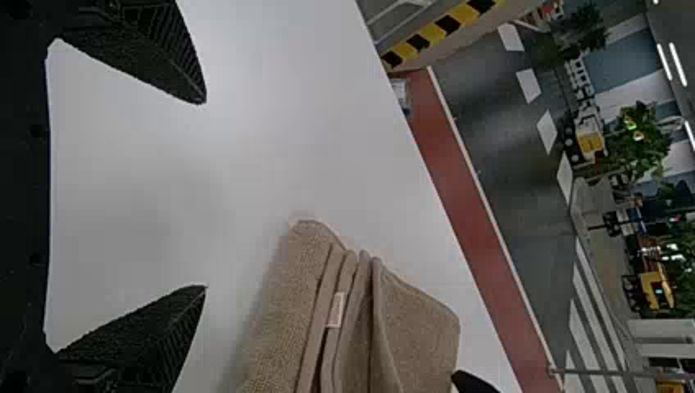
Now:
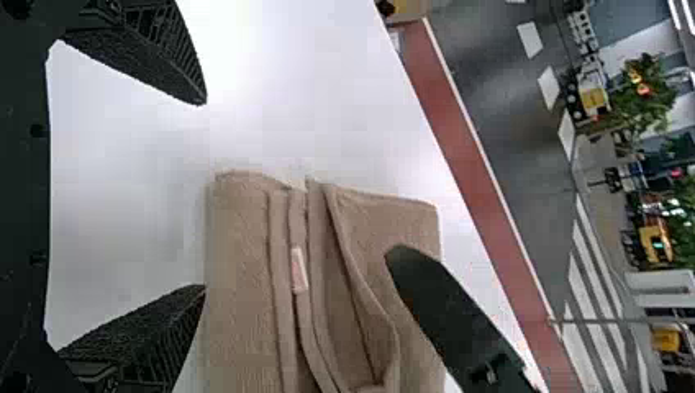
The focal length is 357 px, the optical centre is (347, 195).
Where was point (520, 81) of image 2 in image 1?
[520, 125]
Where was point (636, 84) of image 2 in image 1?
[632, 131]
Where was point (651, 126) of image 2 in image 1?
[648, 172]
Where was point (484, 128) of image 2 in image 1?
[485, 171]
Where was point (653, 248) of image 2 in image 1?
[654, 294]
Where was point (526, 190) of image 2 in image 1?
[526, 233]
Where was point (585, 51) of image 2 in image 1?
[582, 96]
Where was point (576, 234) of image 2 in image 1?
[576, 279]
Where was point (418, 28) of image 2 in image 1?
[422, 76]
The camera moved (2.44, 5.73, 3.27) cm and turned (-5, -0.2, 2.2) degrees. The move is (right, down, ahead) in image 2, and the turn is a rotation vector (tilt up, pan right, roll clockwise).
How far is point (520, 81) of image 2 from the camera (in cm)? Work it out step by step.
Same point in image 1: (520, 125)
Lens distortion: small
With the camera's turn undone = (520, 125) rotated by (5, 0.2, -2.2) degrees = (522, 85)
Parallax in y = 85 − 81 = 4 px, too small to triangulate
Estimated depth ≈ 487.0 cm
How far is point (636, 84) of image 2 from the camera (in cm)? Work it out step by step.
Same point in image 1: (632, 131)
Lens distortion: small
With the camera's turn undone = (632, 131) rotated by (5, 0.2, -2.2) degrees = (637, 87)
Parallax in y = 87 − 84 = 3 px, too small to triangulate
Estimated depth ≈ 759.2 cm
